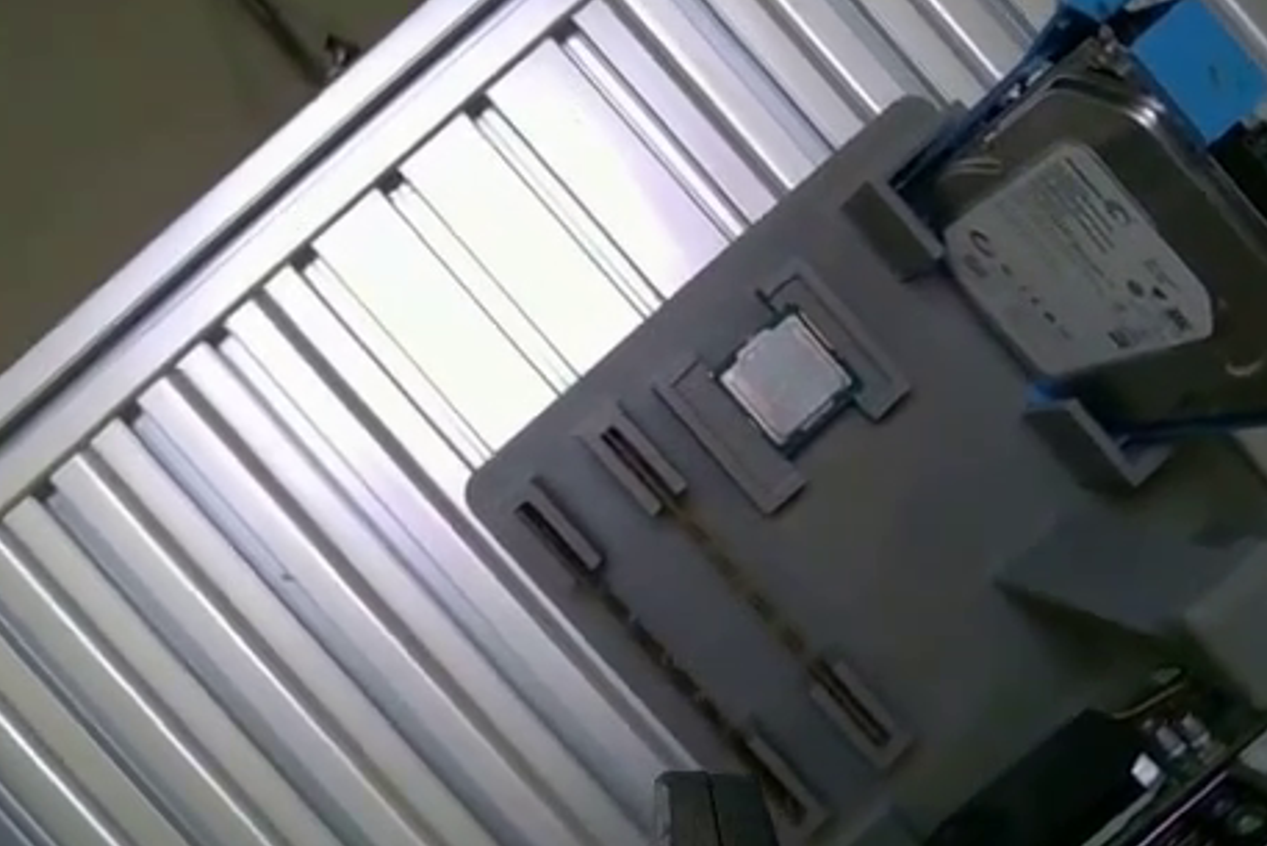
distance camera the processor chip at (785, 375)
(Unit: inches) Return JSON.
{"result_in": 14.0}
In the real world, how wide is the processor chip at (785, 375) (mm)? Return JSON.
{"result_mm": 32}
